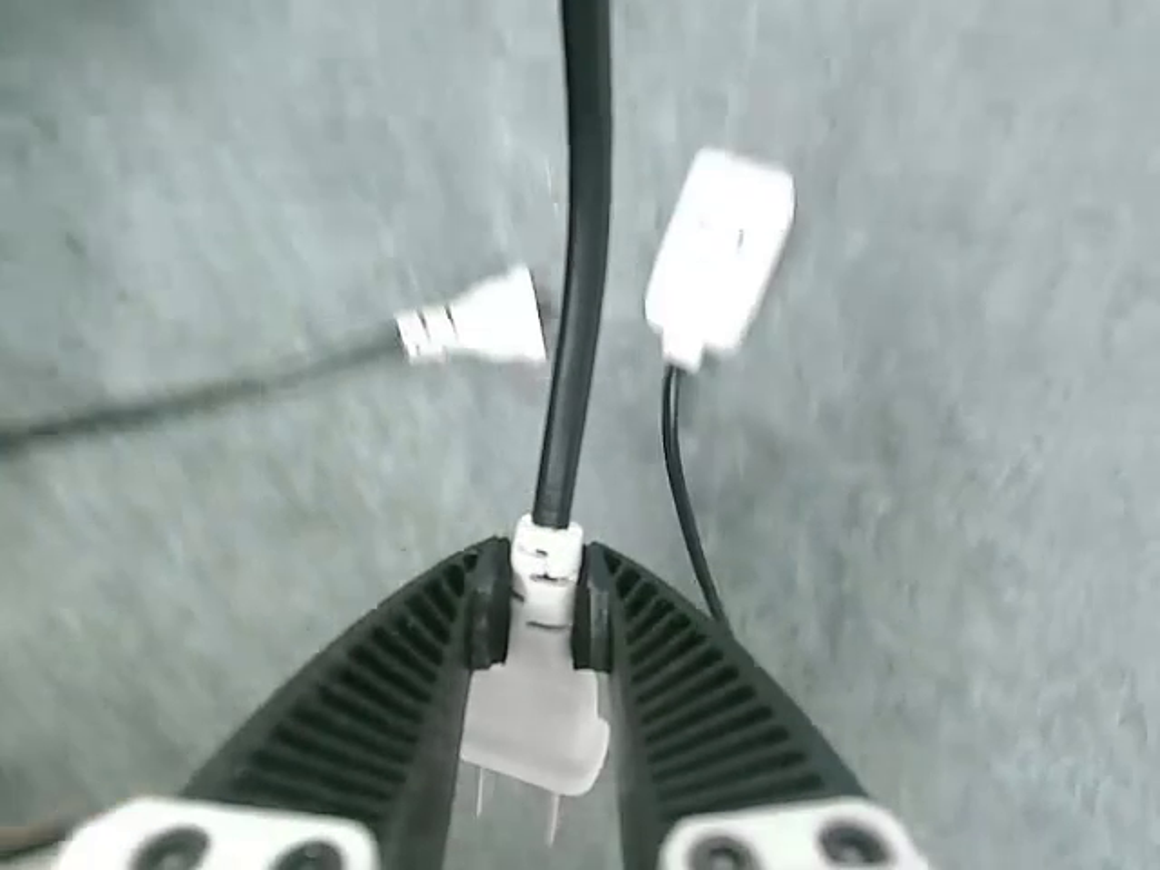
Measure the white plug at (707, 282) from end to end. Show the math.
Physical size ≈ 6.7 cm
Endpoints: (675, 365), (754, 163)
Apparent size = √((754 - 675)² + (365 - 163)²) = 217 px
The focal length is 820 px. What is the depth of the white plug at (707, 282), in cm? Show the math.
Depth = focal length · physical size / apparent size = 820 · 6.7 / 217 = 25.3 cm
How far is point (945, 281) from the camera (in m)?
0.280
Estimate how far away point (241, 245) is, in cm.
22.0
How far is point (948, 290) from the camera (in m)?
0.281
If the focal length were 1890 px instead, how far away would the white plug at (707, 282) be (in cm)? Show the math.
Depth = focal length · physical size / apparent size = 1890 · 6.7 / 217 = 58.4 cm
